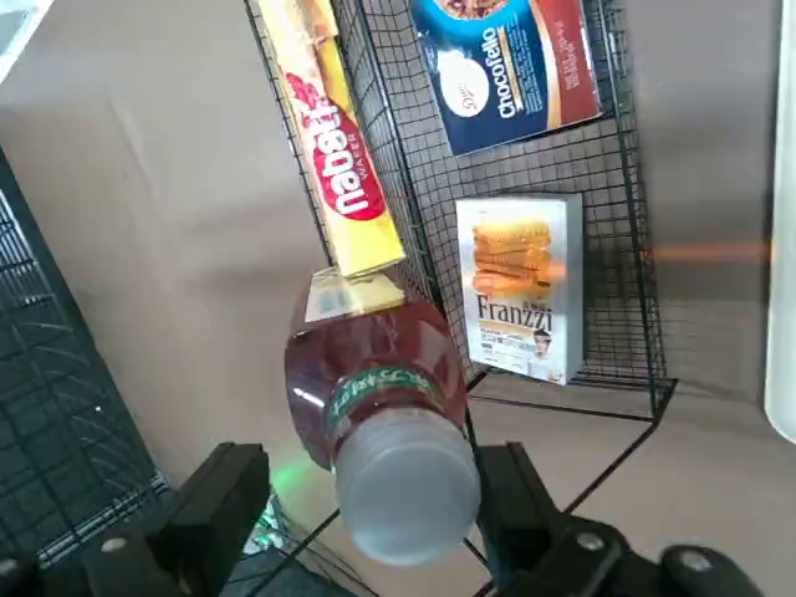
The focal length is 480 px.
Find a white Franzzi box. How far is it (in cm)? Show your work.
Position in the image: (520, 241)
Opposite edges: (462, 292), (582, 289)
Span in the image = √((582 − 462)² + (292 − 289)²) = 120 px
True span ≈ 10.3 cm
Distance from the camera = focal length × true span / span in the image = 480 × 10.3 / 120 = 41.2 cm
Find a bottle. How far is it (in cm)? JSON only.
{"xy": [382, 463], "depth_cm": 11.9}
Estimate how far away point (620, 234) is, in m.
0.38
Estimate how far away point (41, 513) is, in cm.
140.0
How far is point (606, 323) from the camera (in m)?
0.42
